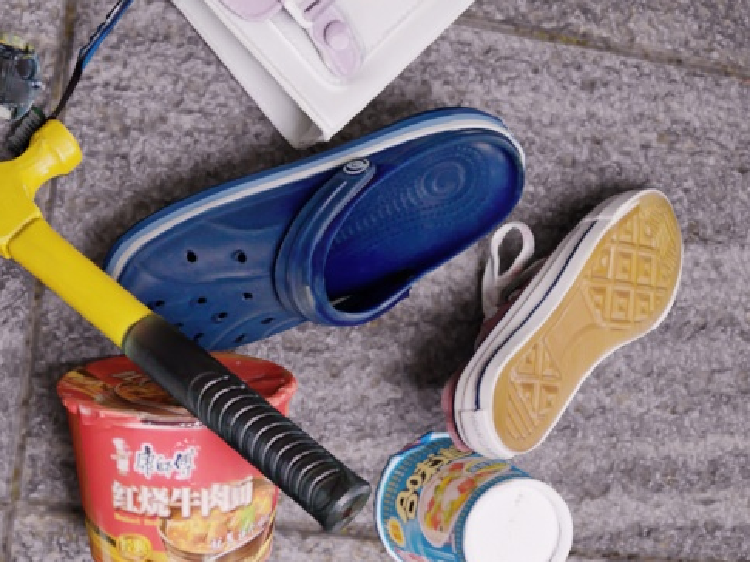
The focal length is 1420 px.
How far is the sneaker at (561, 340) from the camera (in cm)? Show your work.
Opposite edges: (670, 201), (448, 425)
Real size across the view: about 19.9 cm
Apparent size = sqrt((670 - 448)^2 + (425 - 201)^2) = 315 px
Distance from the camera = focal length * real size / apparent size = 1420 * 19.9 / 315 = 89.7 cm
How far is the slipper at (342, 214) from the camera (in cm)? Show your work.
Opposite edges: (118, 284), (518, 142)
Real size across the view: about 24.4 cm
Apparent size = sqrt((518 - 118)^2 + (284 - 142)^2) = 424 px
Distance from the camera = focal length * real size / apparent size = 1420 * 24.4 / 424 = 81.7 cm
